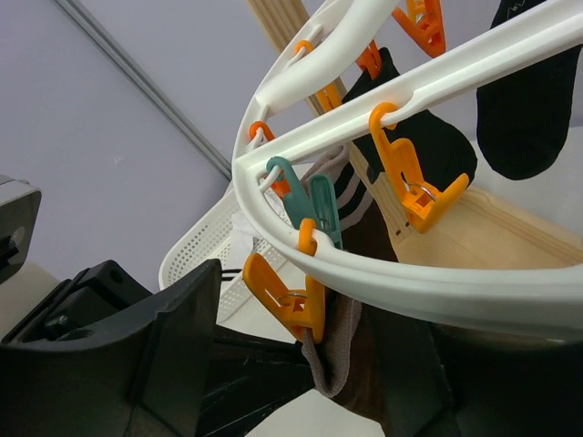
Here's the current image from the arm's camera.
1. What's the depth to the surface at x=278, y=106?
It's about 22.7 cm away.
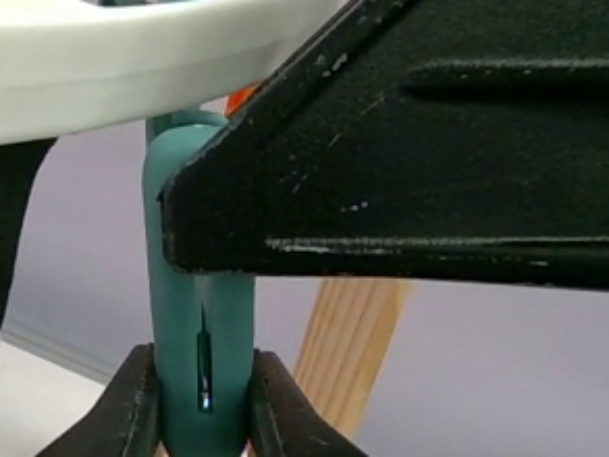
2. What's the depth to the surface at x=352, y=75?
It's about 9.6 cm away.
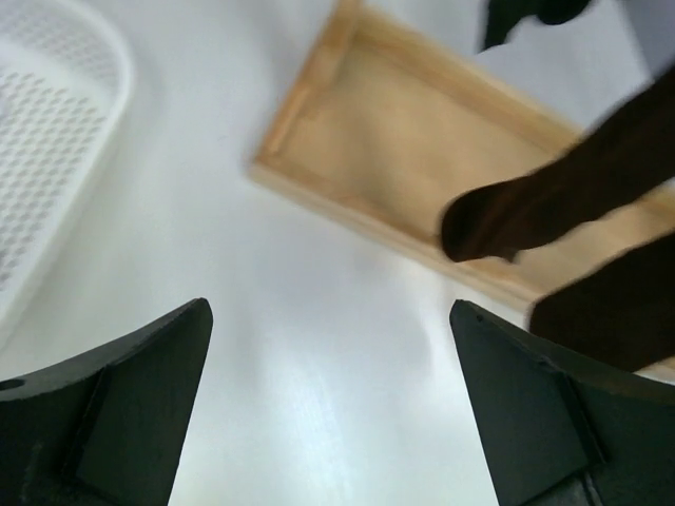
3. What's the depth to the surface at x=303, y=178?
It's about 39.6 cm away.
